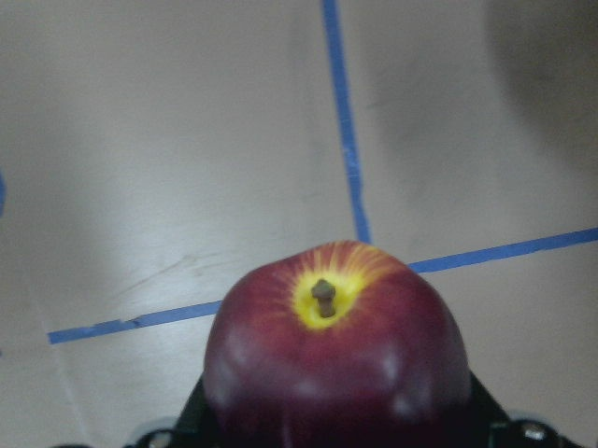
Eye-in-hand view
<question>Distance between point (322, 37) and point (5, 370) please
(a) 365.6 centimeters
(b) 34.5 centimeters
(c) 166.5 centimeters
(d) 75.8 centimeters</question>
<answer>b</answer>
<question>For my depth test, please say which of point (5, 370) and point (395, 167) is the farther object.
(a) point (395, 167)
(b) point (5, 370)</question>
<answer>b</answer>
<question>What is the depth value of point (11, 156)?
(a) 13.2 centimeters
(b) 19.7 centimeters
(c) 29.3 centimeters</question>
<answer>c</answer>
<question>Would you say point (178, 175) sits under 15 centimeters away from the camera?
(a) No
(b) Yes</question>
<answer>a</answer>
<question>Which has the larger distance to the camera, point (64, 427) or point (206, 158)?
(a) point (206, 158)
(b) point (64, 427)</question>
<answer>b</answer>
